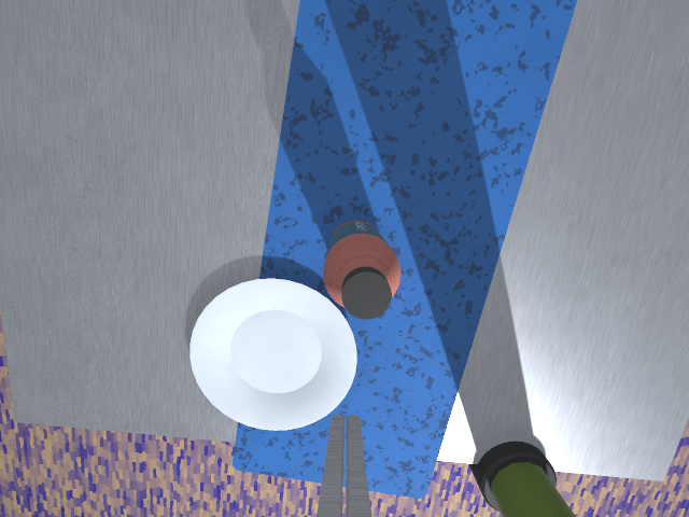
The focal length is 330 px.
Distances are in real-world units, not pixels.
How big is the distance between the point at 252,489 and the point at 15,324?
1.530 meters

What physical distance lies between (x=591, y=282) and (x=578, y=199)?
0.306 feet

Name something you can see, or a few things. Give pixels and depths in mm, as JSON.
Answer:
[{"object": "plate", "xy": [272, 354], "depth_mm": 372}, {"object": "bottle", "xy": [363, 281], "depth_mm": 196}]

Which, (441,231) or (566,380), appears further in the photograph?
(566,380)

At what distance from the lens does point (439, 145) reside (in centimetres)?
32.8

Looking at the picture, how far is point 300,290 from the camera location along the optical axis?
0.344m

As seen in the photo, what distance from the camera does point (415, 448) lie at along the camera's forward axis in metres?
0.405

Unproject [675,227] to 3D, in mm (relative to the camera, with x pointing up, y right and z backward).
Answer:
(32, 348, -348)

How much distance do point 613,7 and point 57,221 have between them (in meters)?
0.576

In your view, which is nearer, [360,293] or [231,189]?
[360,293]

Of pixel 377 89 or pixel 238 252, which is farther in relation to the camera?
pixel 238 252

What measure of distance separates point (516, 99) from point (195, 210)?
0.336 metres

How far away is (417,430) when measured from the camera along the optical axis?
40.0cm

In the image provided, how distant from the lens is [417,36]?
307 mm

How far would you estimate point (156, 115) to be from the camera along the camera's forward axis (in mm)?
321

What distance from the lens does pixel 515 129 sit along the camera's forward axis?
0.325 m

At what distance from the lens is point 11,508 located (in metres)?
1.545

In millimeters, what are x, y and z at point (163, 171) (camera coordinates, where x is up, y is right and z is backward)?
(87, -182, -332)
